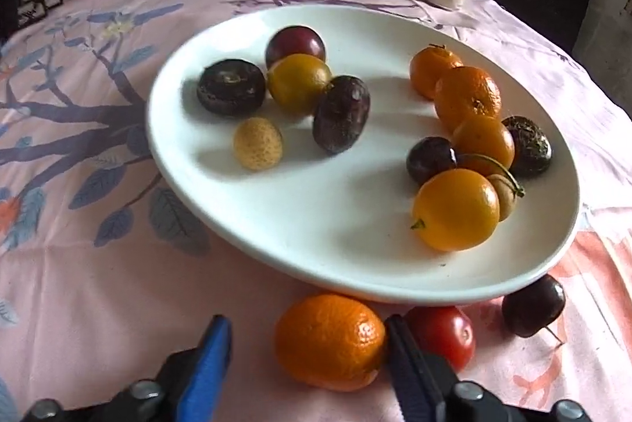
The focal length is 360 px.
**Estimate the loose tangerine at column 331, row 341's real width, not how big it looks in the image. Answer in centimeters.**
~3.6 cm

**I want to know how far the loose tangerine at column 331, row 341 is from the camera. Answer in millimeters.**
~102 mm

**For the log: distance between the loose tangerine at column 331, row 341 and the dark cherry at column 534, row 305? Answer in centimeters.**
~9.2 cm

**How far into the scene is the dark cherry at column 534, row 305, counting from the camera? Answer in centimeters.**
~12.6 cm

